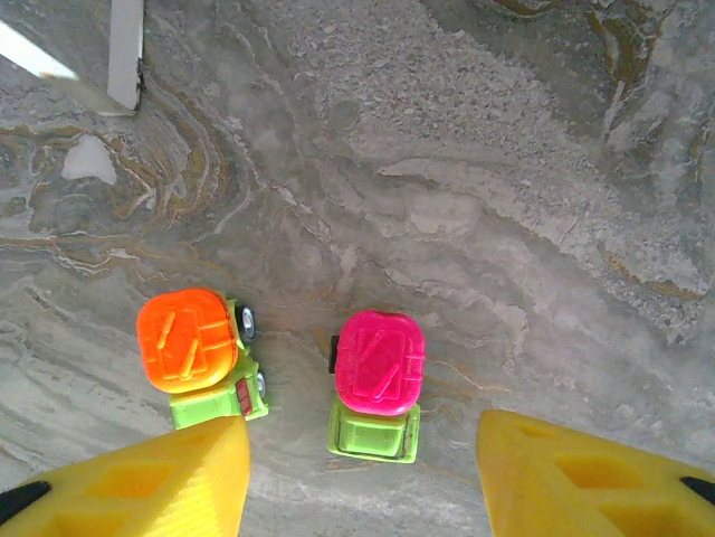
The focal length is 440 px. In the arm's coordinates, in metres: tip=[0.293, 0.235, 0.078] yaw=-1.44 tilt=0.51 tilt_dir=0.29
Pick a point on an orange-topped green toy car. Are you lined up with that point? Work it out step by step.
Orange-topped green toy car: at (197, 335)
Spot straight below the gripper: (372, 402)
Gap right in the image ≈ -0.049 m
Gap up in the image ≈ 0.021 m
Image right, in the arm's axes = (cos(yaw), sin(yaw)) = (cos(-1.44), sin(-1.44)) = (0.130, -0.991)
Image up, in the arm's axes = (-sin(yaw), cos(yaw)) = (0.991, 0.130)
Move = gap right × image right + gap up × image up = -0.049 × (0.130, -0.991) + 0.021 × (0.991, 0.130) = (0.014, 0.051) m
New position = tip + move = (0.293, 0.235) + (0.014, 0.051) = (0.307, 0.286) m
Distance to move = √(0.014² + 0.051²) = 0.053 m
Lined up (within 0.02 m)? 0.053 ≥ 0.02, so no
